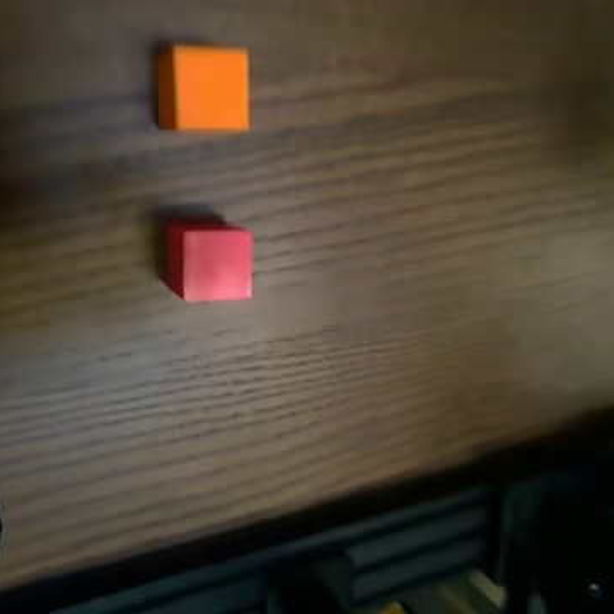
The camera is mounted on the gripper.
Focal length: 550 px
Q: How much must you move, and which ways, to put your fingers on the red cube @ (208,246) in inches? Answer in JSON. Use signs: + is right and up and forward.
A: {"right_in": -0.9, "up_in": 0.3, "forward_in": 4.5}
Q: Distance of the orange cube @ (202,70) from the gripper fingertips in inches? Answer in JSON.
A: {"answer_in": 5.6}
